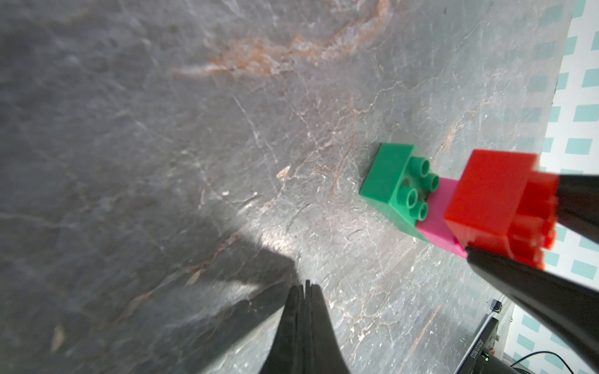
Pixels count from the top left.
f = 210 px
From the viewpoint of this shot, is the pink brick @ (437, 223) under 3in away?
Answer: no
What's the depth to the point at (474, 176) (inches)? Number only.
Answer: 3.2
From where this photo was taken, how far away is the point at (258, 270) (inches)? Number only.
Answer: 3.4
At what distance from the camera does the point at (318, 202) appear (inches)? Number only.
Answer: 3.9
Could you estimate how far the point at (170, 334) is from the camera (inches)? Number only.
Answer: 2.8
The point at (323, 242) is it farther from camera than the point at (81, 325)?
Answer: yes
Would the point at (402, 184) be more than 8.5in from the camera in this shot?
Answer: no
How distant is the pink brick @ (437, 223) from the point at (170, 334) (inches)? Number only.
Answer: 4.9
